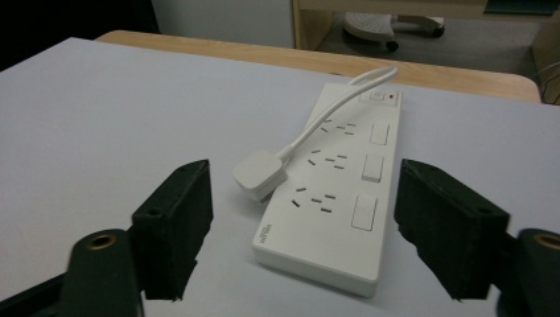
How far away from the viewer does the surface at 54,90 sit? Roughly is fine. 0.43 meters
Depth to the white plug near 259,173, please. Roughly is fine. 0.22 meters
distance from camera to the surface at 431,48? Roughly is fine. 1.68 meters
Compared with the surface at 217,242, is the surface at 56,157 farther from the camera? yes
Work out how far the surface at 312,181 is from the camera's viewpoint. Roughly is fine. 0.23 meters
Distance of the surface at 321,147 from the lens? Roughly is fine. 0.26 meters
